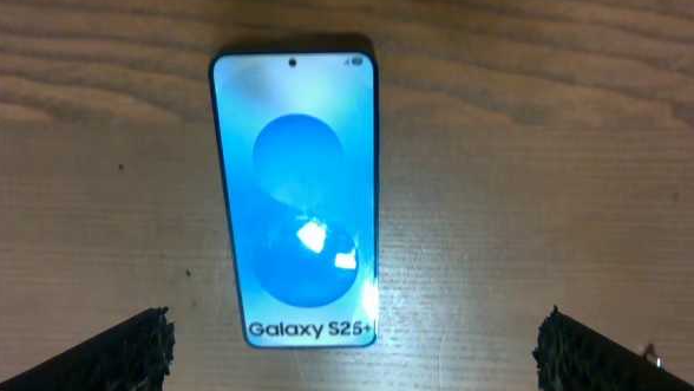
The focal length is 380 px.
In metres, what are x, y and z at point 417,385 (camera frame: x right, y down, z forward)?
(0.044, 0.118, 0.234)

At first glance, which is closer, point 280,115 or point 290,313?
point 280,115

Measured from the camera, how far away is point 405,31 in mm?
172

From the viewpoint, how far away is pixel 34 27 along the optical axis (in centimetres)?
17.2

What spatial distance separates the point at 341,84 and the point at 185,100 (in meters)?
0.07

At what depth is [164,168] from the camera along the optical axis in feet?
0.63

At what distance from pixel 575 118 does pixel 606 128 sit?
0.02 metres

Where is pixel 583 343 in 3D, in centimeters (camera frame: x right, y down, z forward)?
(4.8, 3.0, 7.6)

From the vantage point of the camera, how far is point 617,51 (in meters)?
0.17

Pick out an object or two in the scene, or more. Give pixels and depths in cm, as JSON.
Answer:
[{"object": "phone", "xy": [296, 197], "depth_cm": 18.6}]

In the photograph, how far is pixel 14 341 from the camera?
0.731 feet

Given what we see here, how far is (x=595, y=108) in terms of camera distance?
182 mm

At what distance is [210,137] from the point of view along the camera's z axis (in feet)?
0.61

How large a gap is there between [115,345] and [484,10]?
0.594ft

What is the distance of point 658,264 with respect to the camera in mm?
209

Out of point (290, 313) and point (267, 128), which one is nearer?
point (267, 128)

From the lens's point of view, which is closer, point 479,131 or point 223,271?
point 479,131

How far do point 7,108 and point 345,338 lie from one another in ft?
0.66
